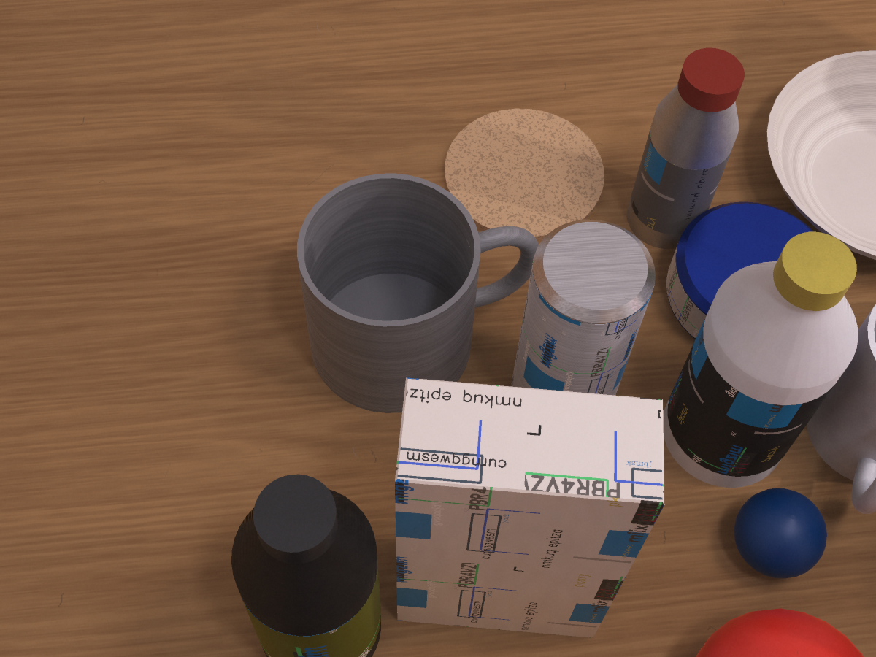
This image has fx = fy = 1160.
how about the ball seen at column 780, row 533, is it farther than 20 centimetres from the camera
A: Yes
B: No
A
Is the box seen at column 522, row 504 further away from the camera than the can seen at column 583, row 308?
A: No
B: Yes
A
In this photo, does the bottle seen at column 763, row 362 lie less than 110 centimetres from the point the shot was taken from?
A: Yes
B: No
A
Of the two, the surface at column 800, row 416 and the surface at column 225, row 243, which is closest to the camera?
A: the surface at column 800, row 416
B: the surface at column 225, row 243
A
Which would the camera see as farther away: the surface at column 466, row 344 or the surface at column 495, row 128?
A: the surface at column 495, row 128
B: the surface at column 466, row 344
A
